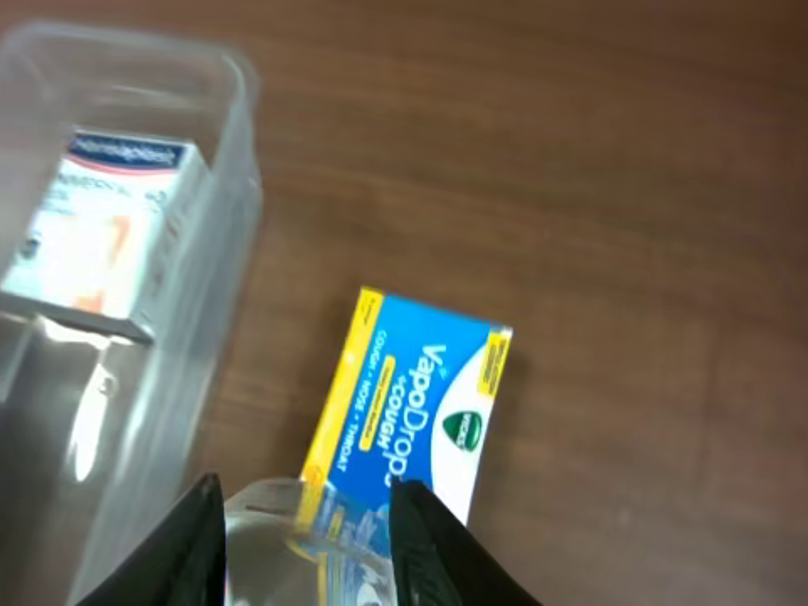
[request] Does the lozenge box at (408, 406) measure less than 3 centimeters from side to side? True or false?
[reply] False
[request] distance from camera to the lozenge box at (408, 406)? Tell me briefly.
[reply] 26.6 centimeters, roughly.
